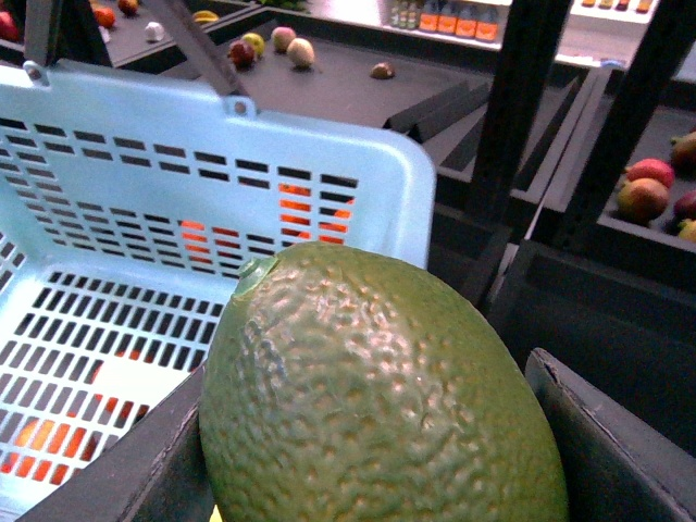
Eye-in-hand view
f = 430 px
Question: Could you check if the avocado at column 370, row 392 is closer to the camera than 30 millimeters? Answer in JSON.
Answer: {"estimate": false}

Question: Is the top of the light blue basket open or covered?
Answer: Open

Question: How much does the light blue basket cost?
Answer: I can't tell its price from this photo.

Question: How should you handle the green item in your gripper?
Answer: Hold it gently but securely so that it doesn't get bruised or slip out.

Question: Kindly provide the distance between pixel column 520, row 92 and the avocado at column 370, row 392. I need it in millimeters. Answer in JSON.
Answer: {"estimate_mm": 624}

